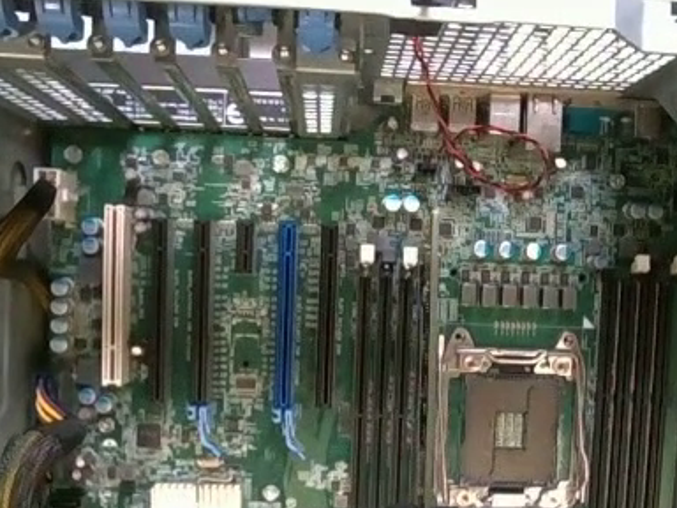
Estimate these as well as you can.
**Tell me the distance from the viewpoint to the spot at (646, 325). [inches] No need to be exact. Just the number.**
14

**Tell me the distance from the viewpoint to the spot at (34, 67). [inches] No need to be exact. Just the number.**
10

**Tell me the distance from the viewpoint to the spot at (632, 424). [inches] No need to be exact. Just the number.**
14

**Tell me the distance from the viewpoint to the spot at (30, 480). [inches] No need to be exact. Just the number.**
10

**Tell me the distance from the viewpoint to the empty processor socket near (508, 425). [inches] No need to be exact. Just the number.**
14

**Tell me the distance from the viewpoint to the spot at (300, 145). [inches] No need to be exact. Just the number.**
14

